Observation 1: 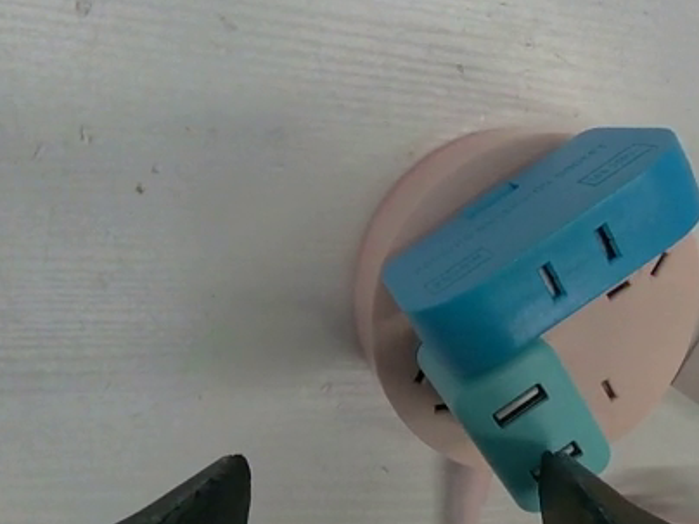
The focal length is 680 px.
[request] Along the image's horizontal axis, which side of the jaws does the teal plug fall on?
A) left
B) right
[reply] B) right
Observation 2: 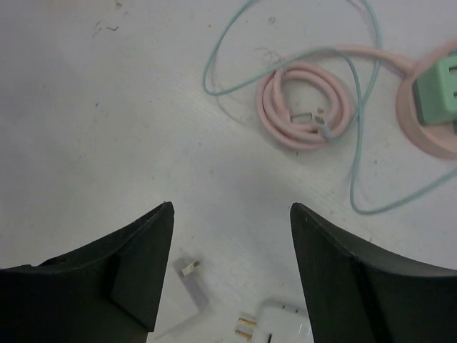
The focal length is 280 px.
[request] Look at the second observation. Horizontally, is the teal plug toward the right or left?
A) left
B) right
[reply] B) right
